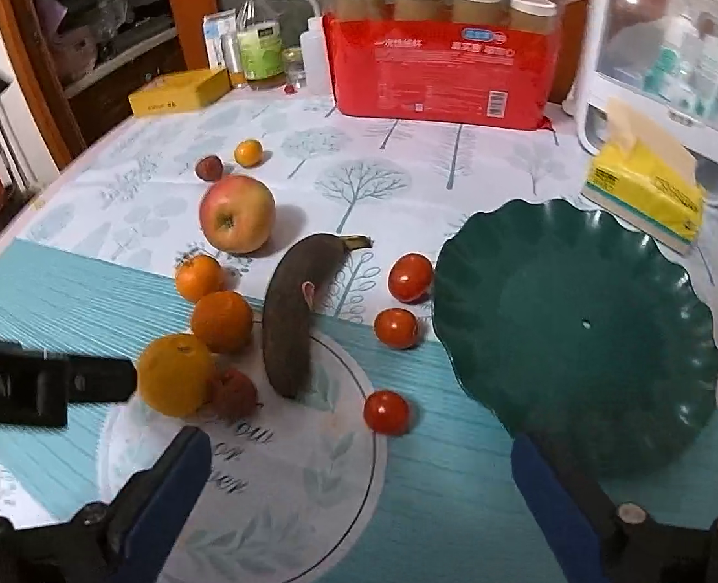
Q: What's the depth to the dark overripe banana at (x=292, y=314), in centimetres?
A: 26.1 cm
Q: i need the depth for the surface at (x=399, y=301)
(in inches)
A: 11.7 in
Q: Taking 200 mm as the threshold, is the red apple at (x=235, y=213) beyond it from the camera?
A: yes
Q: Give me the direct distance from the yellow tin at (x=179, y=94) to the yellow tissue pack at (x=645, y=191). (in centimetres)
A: 70.0 cm
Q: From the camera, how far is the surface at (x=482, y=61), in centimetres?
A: 40.0 cm
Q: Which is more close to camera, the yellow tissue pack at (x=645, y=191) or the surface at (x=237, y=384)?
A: the surface at (x=237, y=384)
